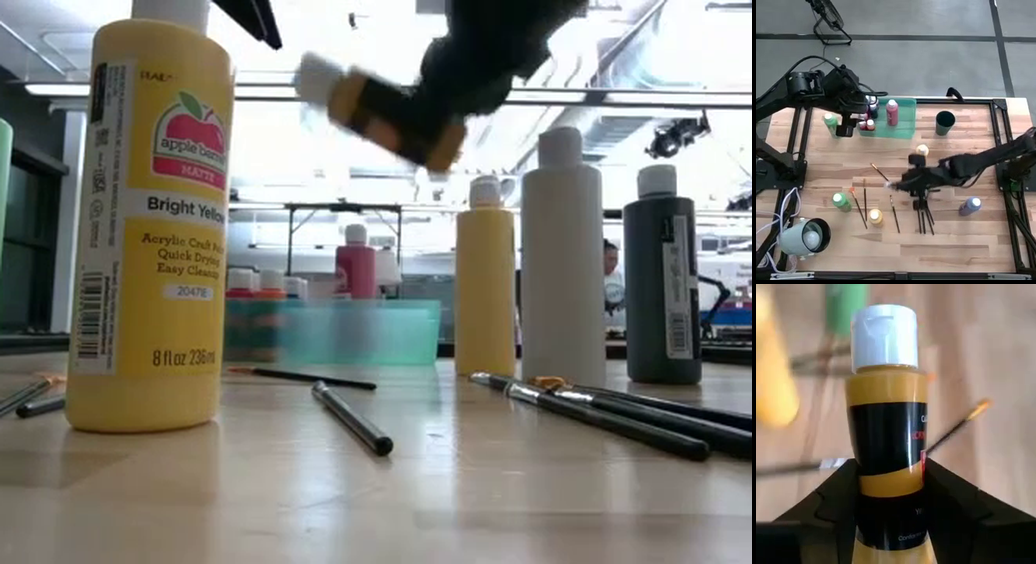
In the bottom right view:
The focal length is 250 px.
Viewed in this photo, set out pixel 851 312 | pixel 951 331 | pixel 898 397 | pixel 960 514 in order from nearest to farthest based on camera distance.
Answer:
1. pixel 960 514
2. pixel 898 397
3. pixel 851 312
4. pixel 951 331

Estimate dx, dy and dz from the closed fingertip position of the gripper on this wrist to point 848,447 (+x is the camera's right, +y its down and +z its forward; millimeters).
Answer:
(-48, 6, 148)

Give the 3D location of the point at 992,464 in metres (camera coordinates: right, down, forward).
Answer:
(0.103, 0.044, 0.287)

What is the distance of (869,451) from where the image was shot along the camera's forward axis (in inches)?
3.56

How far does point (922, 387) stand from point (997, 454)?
0.743ft

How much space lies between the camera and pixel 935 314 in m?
0.359

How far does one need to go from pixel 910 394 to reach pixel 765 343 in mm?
115

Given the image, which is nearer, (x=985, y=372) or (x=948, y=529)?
(x=948, y=529)

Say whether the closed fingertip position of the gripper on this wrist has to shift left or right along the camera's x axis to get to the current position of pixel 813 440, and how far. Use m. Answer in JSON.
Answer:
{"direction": "left", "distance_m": 0.084}

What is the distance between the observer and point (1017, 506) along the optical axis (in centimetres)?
27.4

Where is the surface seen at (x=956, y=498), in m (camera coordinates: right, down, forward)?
(0.016, 0.020, 0.071)

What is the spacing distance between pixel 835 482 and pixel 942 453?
212 mm

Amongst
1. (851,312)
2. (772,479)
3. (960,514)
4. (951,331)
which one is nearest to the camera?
(960,514)

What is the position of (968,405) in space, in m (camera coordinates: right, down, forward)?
(0.085, -0.023, 0.311)

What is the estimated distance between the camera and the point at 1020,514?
0.065m

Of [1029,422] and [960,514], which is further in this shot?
[1029,422]

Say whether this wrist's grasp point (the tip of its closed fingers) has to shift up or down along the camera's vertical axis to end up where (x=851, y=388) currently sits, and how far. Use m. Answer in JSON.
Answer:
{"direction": "up", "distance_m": 0.032}

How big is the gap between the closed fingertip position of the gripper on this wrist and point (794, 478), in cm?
16.0

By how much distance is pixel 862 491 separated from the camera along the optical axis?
0.092 metres

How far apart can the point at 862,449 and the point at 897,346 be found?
40 mm

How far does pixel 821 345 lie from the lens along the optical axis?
299mm

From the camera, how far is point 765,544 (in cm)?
3.3

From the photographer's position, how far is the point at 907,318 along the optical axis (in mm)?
96

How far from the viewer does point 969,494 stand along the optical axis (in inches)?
2.89

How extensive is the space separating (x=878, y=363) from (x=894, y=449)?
0.103ft

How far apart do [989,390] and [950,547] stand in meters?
0.280

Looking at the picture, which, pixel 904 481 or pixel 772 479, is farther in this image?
pixel 772 479
